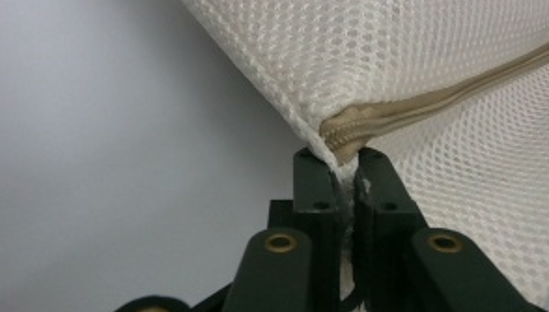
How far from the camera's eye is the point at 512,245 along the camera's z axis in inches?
4.39

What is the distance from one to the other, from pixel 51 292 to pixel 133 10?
169 millimetres

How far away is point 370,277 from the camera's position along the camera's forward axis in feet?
0.259

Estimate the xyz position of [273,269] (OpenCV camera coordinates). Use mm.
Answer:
(0, 18, 65)

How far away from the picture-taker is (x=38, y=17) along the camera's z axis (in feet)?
0.728

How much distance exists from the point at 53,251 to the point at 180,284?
0.152 ft

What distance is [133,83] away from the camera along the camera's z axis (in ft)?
0.693

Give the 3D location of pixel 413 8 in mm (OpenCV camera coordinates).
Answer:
(55, -58, 154)

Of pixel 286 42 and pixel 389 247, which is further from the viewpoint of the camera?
pixel 286 42

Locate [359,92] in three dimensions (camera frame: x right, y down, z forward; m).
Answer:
(0.026, -0.019, 0.122)

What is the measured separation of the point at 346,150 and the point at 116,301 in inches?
3.84

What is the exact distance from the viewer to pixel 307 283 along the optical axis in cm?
6.1

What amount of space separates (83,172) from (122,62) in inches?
2.81

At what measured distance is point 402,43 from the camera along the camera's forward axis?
145 mm

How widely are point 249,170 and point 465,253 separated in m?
0.138

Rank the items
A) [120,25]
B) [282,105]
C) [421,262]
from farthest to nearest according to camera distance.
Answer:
[120,25], [282,105], [421,262]

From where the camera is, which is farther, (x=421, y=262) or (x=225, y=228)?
(x=225, y=228)

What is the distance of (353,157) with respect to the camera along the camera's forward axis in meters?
0.108

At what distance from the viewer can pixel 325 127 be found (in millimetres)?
110

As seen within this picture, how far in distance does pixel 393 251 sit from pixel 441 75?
0.110m

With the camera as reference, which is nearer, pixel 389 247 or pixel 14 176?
pixel 389 247

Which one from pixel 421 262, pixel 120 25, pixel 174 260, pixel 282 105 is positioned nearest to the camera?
pixel 421 262

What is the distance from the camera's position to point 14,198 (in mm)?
159
